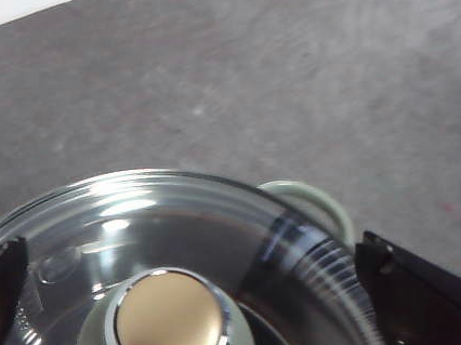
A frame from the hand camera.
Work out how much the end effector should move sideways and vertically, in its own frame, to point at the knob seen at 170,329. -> Left by 0.009 metres, down by 0.051 metres
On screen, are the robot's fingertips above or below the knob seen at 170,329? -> Above
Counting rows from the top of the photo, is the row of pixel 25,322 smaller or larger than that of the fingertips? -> Larger
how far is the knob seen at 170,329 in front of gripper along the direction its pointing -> 0.029 metres
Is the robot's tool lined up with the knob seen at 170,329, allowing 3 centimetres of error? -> No
